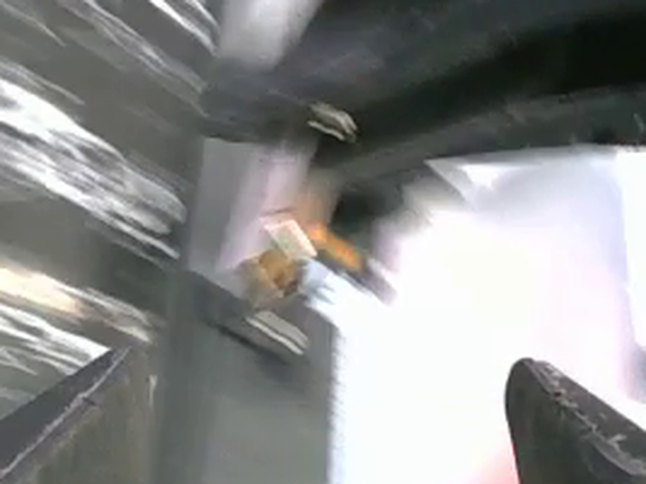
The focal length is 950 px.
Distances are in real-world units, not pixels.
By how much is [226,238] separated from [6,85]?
0.16 meters

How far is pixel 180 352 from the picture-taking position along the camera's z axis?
1.858 feet

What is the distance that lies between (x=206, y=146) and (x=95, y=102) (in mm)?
82

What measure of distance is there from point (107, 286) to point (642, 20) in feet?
1.34

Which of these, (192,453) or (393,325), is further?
(393,325)

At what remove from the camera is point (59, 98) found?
56.8 cm

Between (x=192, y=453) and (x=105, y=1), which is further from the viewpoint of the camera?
(x=105, y=1)

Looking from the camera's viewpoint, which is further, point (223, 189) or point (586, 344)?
point (586, 344)

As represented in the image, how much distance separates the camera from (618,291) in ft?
2.98

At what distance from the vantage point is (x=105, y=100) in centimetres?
59.0

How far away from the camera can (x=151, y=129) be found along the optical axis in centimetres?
60.5

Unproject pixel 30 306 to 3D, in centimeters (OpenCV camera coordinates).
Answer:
(-15.8, 3.5, 51.2)

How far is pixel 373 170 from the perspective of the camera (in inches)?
8.63

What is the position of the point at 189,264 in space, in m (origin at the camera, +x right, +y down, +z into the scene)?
(-0.083, 0.014, 0.592)

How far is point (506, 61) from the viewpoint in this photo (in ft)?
0.68

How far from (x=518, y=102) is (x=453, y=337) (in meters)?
0.53

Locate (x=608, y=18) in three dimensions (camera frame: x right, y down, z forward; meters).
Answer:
(0.057, -0.045, 0.189)

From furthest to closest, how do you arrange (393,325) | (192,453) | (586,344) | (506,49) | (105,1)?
(586,344)
(393,325)
(105,1)
(192,453)
(506,49)

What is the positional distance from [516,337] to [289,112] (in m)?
0.60

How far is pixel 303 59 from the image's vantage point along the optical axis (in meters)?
0.21

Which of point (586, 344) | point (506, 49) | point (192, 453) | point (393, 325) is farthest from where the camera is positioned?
point (586, 344)

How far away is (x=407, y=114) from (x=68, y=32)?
42.7 centimetres

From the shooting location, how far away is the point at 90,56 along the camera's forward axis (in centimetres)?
59.4
